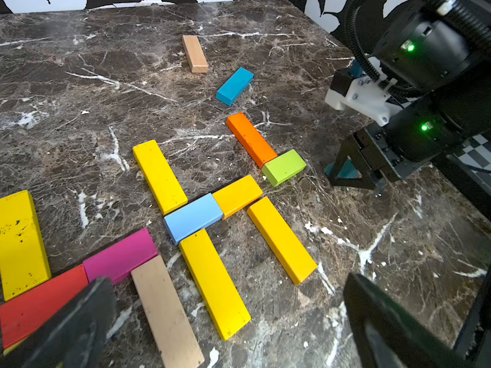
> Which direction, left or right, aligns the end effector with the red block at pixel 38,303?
left
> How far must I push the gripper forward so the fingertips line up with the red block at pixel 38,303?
57 mm
